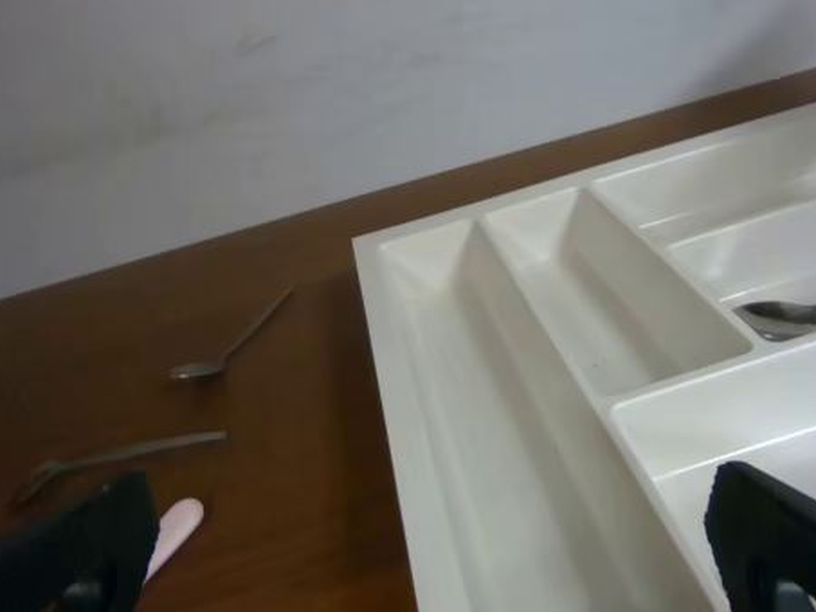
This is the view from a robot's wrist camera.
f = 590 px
1. If this image were projected onto a see-through screen, is the metal spoon at (x=200, y=369) on the right or left for viewers on the projector's side?
Options: left | right
left
2. Which way should the gripper move sideways to bump into the metal spoon at (x=200, y=369), left or right, from the camera's view?
Options: right | left
left
